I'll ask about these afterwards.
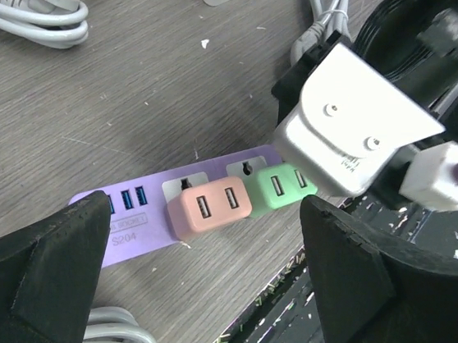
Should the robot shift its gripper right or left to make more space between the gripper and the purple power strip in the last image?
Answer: right
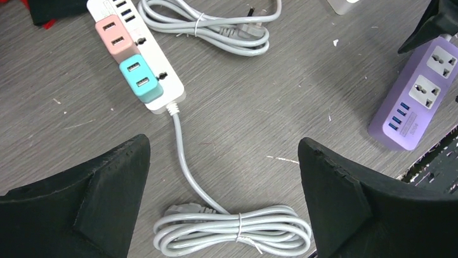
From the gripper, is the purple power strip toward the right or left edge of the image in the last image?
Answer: right
